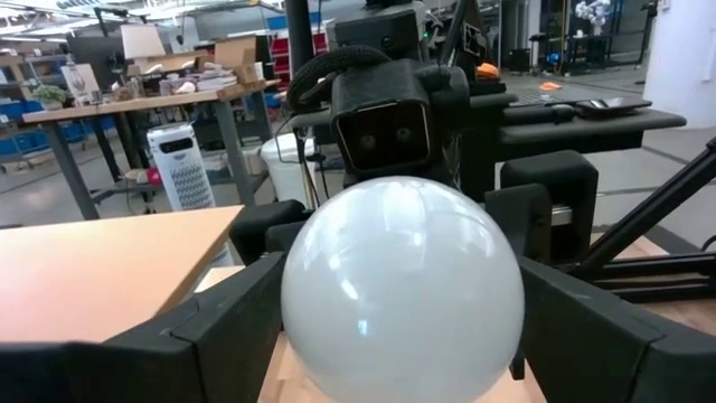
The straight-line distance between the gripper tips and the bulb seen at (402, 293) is 0.036 m.
